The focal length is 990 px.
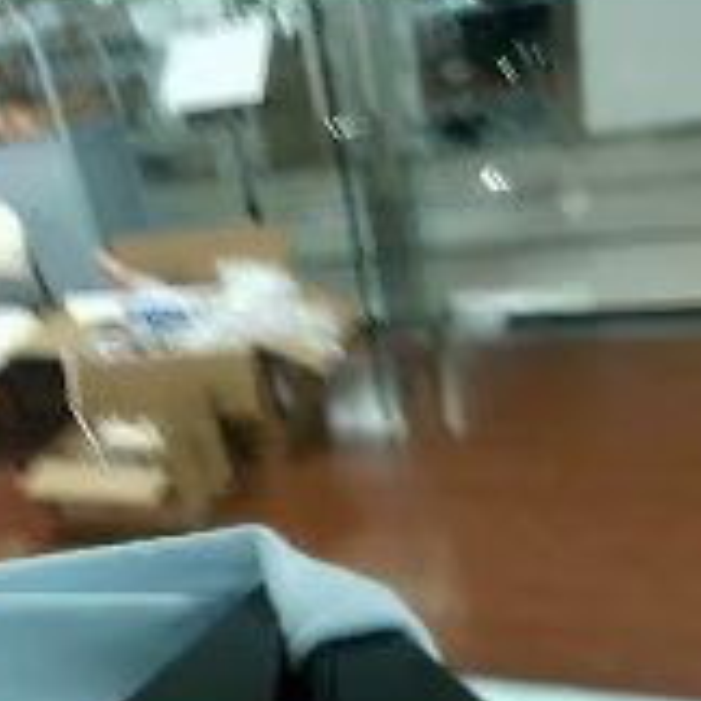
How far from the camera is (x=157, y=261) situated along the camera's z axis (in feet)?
6.948

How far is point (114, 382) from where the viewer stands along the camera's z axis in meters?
1.886

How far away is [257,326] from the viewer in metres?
1.862

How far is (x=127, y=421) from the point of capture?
6.312 feet

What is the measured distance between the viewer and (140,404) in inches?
74.88

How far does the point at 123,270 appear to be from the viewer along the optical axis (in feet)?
7.062
